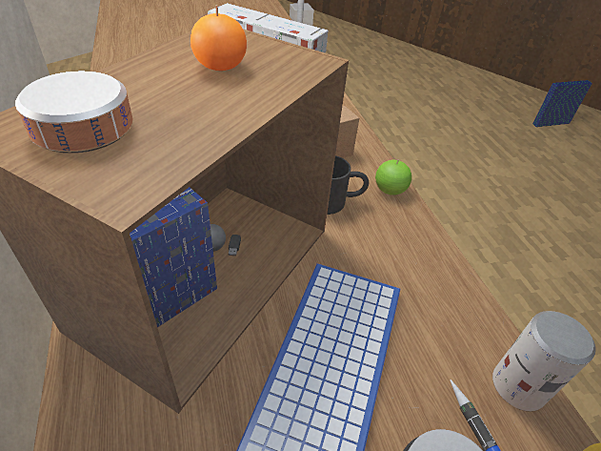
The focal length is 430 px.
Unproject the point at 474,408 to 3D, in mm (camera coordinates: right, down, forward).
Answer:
(206, 216, 508)

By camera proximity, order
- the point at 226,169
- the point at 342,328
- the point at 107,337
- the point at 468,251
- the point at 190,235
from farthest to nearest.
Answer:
the point at 468,251, the point at 226,169, the point at 342,328, the point at 190,235, the point at 107,337

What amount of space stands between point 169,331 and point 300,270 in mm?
210

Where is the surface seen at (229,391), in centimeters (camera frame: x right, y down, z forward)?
(-8.6, 20.0, 52.0)

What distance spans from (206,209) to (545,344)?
40.2 cm

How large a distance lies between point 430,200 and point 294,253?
1.407 meters

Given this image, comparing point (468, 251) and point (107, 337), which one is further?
point (468, 251)

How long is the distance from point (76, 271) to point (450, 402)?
0.445m

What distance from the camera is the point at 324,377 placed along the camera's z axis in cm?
52.6

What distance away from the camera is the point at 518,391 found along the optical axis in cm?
50.5

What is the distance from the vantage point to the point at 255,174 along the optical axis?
2.379 feet

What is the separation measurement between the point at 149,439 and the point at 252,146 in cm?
43.1

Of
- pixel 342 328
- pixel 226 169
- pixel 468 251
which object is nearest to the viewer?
pixel 342 328

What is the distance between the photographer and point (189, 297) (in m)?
0.584

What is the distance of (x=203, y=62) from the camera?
1.517 feet

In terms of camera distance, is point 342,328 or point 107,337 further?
point 342,328

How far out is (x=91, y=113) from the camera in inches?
13.35

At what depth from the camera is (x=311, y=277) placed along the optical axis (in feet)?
2.089

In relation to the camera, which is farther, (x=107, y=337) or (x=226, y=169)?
(x=226, y=169)

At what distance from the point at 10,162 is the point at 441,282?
0.568m

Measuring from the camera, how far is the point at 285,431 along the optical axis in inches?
18.66

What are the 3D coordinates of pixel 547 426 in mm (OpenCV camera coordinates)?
(294, 240, 513)

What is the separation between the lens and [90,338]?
502 mm
